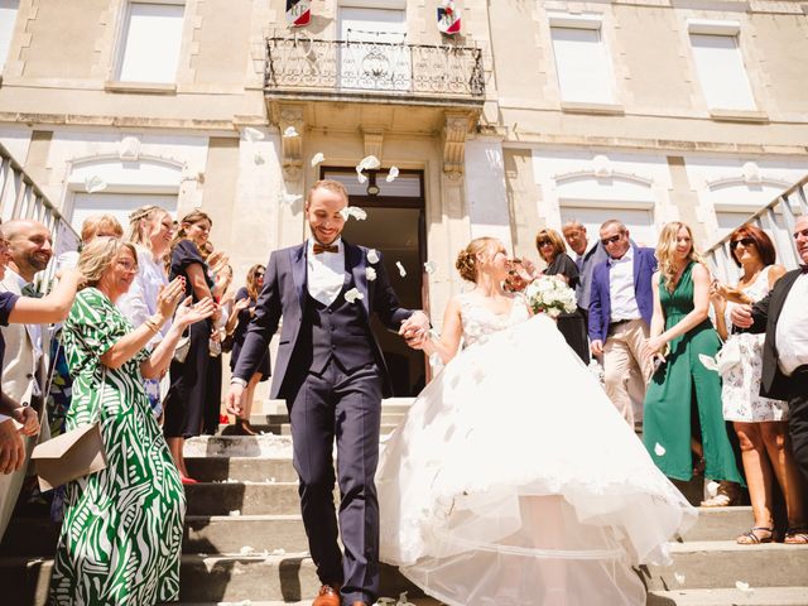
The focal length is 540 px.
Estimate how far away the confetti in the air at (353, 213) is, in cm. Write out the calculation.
Edge pixels: (341, 213), (366, 213)
Actual size ≈ 15.2 cm
Size in pixels = 366 − 341 = 25 px
Distance = focal length × actual size / size in pixels = 540 × 15.2 / 25 = 328.3 cm
